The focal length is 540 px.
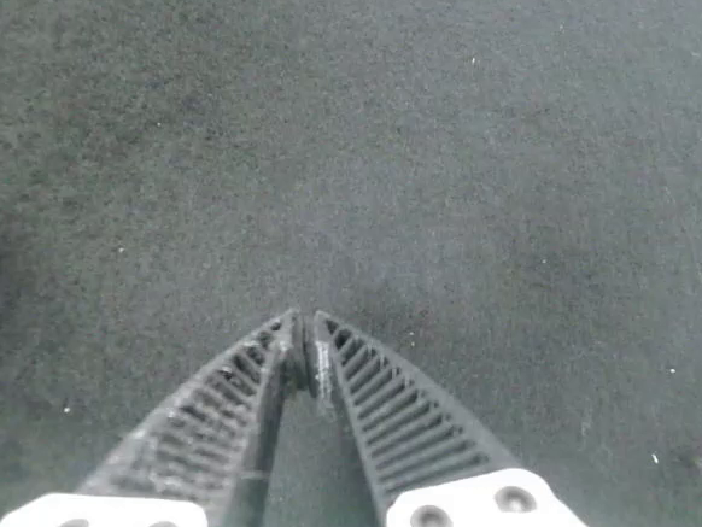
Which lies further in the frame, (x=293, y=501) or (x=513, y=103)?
(x=513, y=103)

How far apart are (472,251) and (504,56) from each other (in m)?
0.09

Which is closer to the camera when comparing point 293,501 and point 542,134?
point 293,501

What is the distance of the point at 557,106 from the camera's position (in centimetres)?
22.1

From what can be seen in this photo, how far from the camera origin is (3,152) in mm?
176

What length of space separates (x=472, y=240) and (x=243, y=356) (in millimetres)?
109

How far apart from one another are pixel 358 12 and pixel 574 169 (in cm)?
10.7

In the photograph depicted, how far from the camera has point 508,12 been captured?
0.23 m

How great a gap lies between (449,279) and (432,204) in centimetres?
2.9

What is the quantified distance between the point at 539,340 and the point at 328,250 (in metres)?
0.08

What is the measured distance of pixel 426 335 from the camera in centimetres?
18.2

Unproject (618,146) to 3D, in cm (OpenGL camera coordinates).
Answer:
(11.0, 4.8, -22.0)

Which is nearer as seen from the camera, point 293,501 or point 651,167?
point 293,501

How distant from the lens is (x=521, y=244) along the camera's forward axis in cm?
19.8

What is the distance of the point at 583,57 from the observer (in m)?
0.23

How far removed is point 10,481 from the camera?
0.487 ft

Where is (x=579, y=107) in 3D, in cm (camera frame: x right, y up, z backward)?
(9.5, 6.5, -22.3)

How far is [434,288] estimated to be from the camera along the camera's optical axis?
18.7 cm

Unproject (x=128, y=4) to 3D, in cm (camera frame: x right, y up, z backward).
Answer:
(-8.1, 9.5, -20.3)

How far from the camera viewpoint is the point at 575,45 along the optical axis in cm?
23.4

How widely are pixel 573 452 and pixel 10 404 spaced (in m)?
0.17
